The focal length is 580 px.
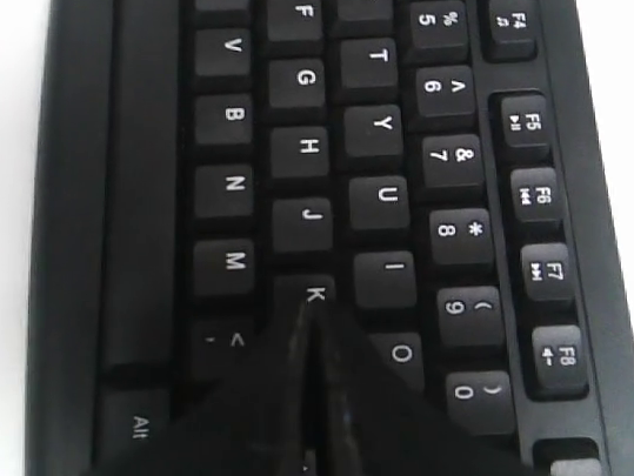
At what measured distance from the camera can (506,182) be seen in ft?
0.473

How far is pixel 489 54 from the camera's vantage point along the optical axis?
0.153 m

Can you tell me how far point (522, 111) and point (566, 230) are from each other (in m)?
0.032

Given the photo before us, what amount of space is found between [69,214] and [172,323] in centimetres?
3.9

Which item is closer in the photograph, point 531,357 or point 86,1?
point 531,357

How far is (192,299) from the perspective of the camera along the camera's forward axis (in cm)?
13.9

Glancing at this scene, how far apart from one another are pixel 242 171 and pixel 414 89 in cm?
4.9

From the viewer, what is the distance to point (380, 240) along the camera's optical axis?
0.142 metres

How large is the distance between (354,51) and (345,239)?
0.050m

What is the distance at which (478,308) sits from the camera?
0.138 m

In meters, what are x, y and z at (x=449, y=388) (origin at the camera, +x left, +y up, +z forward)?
(-0.030, -0.034, 0.135)

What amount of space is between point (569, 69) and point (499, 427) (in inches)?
3.62

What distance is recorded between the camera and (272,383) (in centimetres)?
8.2

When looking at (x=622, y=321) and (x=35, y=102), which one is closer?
(x=622, y=321)

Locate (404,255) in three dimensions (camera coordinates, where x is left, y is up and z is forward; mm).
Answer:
(-21, -4, 140)

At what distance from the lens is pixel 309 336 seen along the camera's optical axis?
0.100m

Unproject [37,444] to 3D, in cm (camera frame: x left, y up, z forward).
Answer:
(6.4, -4.7, 13.5)

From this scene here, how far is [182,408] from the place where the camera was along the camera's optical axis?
0.134 m

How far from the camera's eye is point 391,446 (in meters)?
0.066
